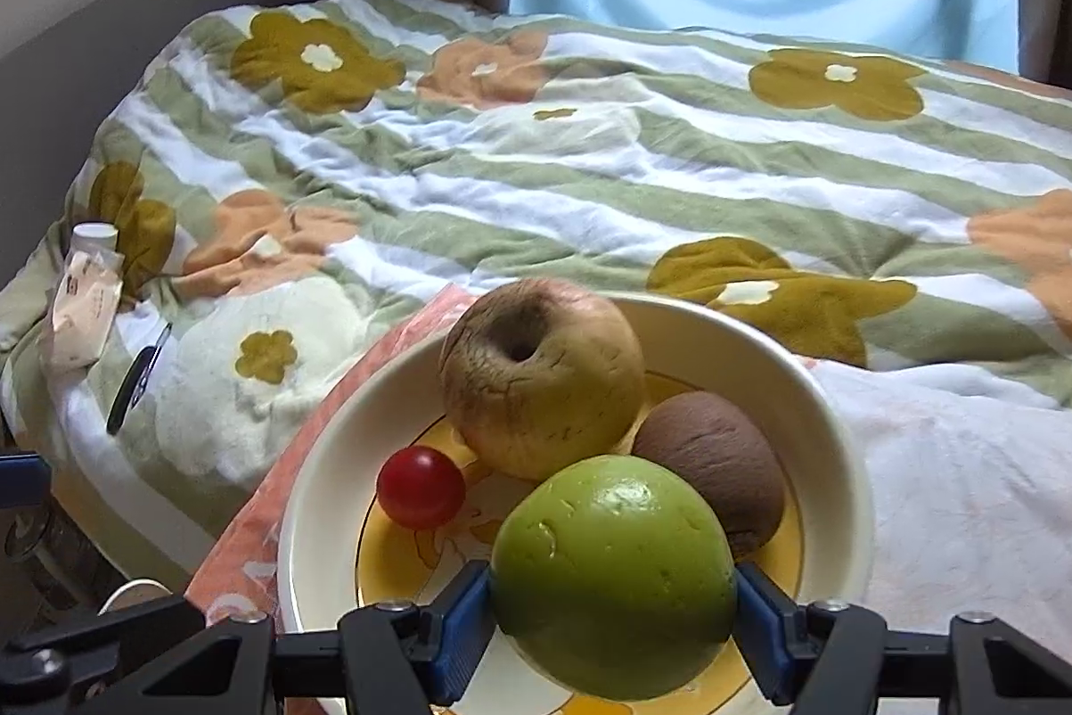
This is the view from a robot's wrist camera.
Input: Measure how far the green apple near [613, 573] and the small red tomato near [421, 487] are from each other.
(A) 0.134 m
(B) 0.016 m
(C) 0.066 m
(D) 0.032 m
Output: (A) 0.134 m
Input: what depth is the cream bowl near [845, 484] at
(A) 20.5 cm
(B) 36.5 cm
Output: (A) 20.5 cm
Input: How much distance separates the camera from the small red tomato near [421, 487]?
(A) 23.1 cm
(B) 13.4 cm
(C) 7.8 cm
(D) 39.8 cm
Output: (A) 23.1 cm
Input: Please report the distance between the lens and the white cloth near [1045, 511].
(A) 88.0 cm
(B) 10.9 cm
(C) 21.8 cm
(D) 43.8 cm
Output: (C) 21.8 cm
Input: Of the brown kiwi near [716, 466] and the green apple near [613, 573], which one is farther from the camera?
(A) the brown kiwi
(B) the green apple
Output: (A) the brown kiwi
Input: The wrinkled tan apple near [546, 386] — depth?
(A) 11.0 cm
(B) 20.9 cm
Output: (B) 20.9 cm
